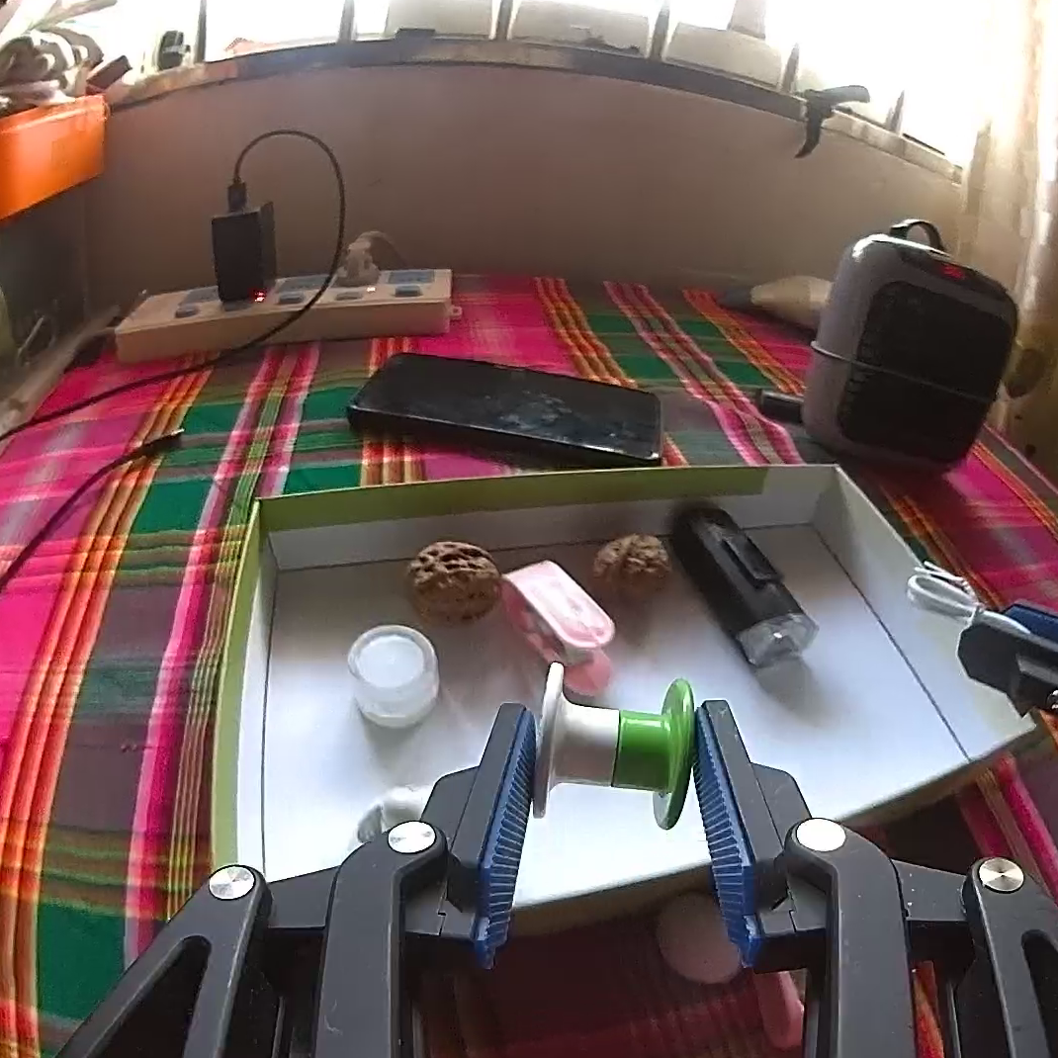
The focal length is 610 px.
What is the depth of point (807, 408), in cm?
33.2
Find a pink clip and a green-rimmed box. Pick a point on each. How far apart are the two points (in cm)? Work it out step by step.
Pink clip: pixel (553, 612), depth ~ 18.7 cm
Green-rimmed box: pixel (877, 720), depth ~ 20.3 cm
Offset in the image plane ~ 12.3 cm
Depth offset = 20.3 - 18.7 = 1.6 cm
Total distance = sqrt(offset in the image plane**2 + depth offset**2) = sqrt(12.3**2 + 1.6**2) = 12.4 cm
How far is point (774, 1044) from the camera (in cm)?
11.9
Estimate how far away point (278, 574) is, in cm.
20.5
